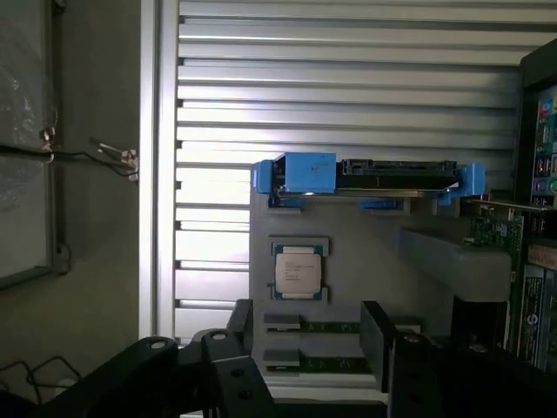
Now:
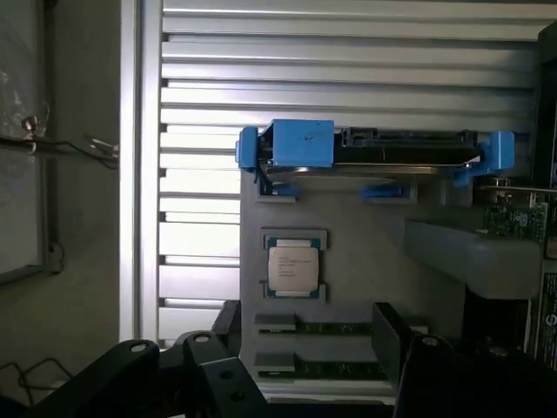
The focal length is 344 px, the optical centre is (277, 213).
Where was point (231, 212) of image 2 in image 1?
[241, 220]
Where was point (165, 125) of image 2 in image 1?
[181, 142]
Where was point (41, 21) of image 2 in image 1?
[50, 29]
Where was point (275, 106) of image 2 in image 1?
[282, 124]
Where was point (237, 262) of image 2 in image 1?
[246, 267]
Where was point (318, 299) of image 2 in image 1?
[321, 300]
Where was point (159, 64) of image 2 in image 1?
[175, 87]
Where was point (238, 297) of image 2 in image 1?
[248, 298]
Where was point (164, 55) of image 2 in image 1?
[179, 78]
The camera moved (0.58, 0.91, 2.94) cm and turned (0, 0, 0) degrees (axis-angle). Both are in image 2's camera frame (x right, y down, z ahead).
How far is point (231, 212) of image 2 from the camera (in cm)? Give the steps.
Match in image 1: (241, 220)
Lens distortion: small
Without the rotation = (241, 220) rotated by (0, 0, 0) degrees = (241, 220)
Shift in x = 241 - 231 = 10 px
Pixels from centre = 241 - 277 = -36 px
Depth = (focal length * move right - pixels from centre * move ahead) / shift = (344 * 0.58 - (-36) * 2.94) / 10 = (199.52 - (-105.84)) / 10 = 305.36 / 10 = 30.5 cm
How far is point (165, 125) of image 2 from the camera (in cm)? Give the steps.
Match in image 1: (181, 142)
Lens distortion: small
Without the rotation = (181, 142) rotated by (0, 0, 0) degrees = (181, 142)
Shift in y = 142 - 125 = 17 px
Pixels from centre = 142 - 213 = -71 px
Depth = (focal length * move down - pixels from centre * move ahead) / shift = (344 * 0.91 - (-71) * 2.94) / 17 = (313.04 - (-208.74)) / 17 = 521.78 / 17 = 30.7 cm
